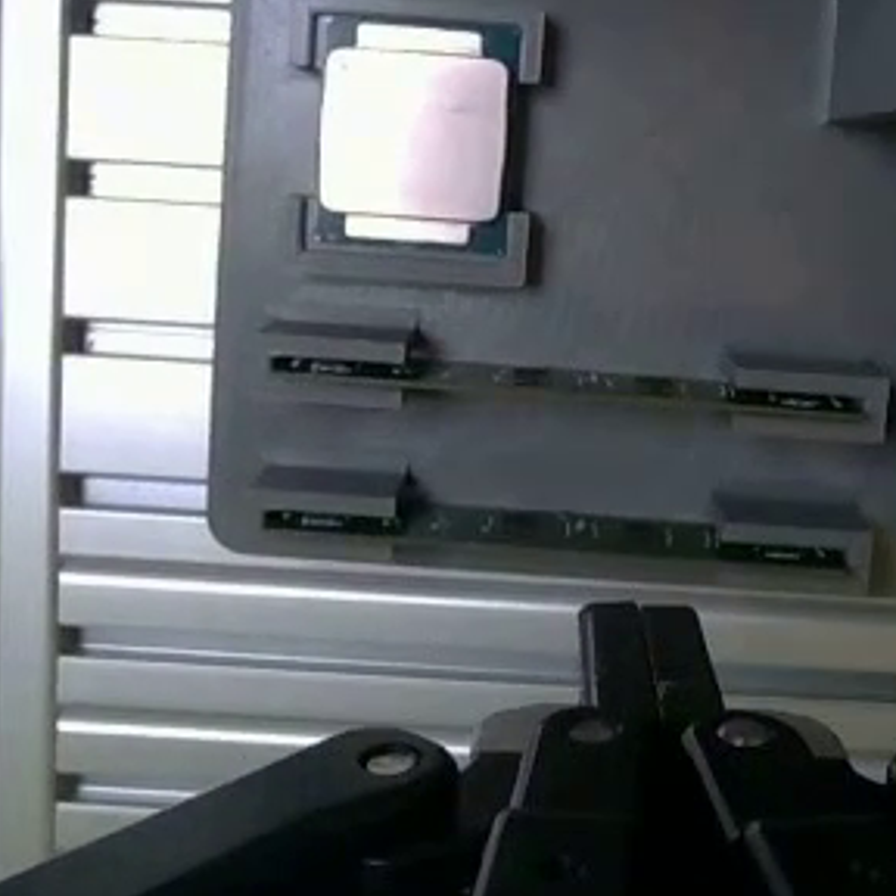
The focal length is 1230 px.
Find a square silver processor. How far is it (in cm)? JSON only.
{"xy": [415, 122], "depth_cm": 28.3}
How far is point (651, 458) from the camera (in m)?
0.302
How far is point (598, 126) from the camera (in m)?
0.296
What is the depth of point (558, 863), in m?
0.085
